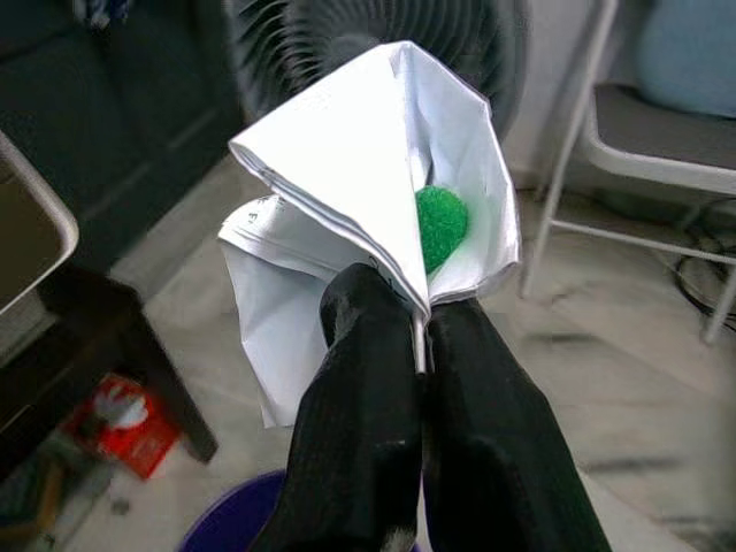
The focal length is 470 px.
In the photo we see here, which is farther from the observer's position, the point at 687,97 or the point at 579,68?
the point at 579,68

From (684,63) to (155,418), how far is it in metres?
1.150

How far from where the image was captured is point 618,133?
850mm

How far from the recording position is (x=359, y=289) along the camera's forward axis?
0.081 metres

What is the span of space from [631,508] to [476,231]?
2.997ft

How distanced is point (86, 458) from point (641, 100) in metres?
1.247

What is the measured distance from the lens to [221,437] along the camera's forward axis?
0.864 metres

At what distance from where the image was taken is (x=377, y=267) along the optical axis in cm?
8.7

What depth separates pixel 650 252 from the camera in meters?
1.156

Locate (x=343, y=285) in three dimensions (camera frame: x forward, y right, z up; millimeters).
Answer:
(86, -4, -2)

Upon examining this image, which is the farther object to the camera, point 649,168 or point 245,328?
point 649,168

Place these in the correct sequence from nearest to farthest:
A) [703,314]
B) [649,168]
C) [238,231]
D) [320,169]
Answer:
1. [320,169]
2. [238,231]
3. [649,168]
4. [703,314]

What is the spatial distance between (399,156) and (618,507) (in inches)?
36.17

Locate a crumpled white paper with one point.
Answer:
(357,194)

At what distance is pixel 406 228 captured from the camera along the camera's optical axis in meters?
0.084

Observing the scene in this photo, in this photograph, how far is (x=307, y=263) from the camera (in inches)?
4.41

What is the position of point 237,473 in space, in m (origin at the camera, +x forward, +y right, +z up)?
(0.827, -0.227, -0.352)

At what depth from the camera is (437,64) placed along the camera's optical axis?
0.111 metres
